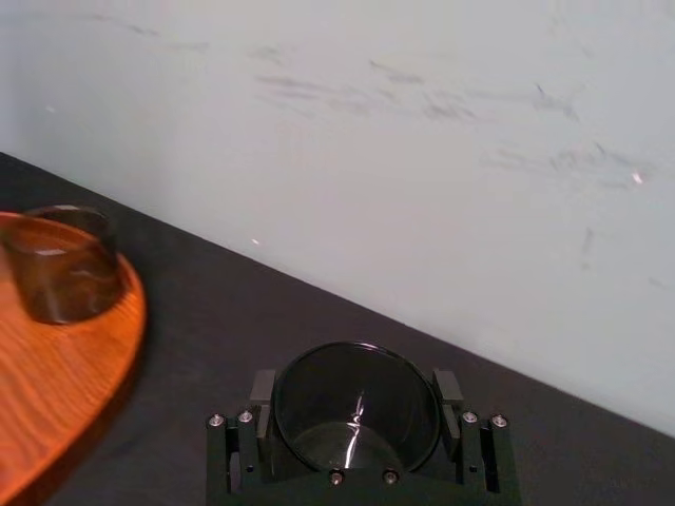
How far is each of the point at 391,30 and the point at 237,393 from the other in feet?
0.85

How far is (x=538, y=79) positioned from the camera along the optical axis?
248mm

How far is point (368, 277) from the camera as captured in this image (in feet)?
1.20

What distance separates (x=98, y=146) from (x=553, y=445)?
20.19 inches

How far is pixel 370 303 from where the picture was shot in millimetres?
375

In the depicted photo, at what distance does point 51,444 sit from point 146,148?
301 millimetres

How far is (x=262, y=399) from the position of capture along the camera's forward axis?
159 millimetres

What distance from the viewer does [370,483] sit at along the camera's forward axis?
11.8cm

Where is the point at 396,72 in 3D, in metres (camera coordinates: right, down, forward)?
(0.038, -0.128, 0.283)

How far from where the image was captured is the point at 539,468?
255 mm

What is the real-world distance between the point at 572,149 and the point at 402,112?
0.369ft

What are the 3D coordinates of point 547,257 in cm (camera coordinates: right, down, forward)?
(14.6, -0.1, 29.0)

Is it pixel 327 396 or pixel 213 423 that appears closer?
pixel 213 423

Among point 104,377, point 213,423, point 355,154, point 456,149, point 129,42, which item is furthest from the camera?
point 129,42

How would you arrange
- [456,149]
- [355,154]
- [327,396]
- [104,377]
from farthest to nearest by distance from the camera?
[355,154] > [456,149] > [104,377] > [327,396]

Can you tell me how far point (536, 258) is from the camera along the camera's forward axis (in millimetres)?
294

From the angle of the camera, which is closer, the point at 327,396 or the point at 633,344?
the point at 327,396

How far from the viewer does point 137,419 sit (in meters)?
0.24

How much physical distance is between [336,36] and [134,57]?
21.1 centimetres

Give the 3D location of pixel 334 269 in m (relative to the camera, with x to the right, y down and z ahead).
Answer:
(-0.005, 0.009, 0.378)

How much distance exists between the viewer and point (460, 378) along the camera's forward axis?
31.3 cm

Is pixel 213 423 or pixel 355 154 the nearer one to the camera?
pixel 213 423

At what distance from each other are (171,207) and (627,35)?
0.41 metres
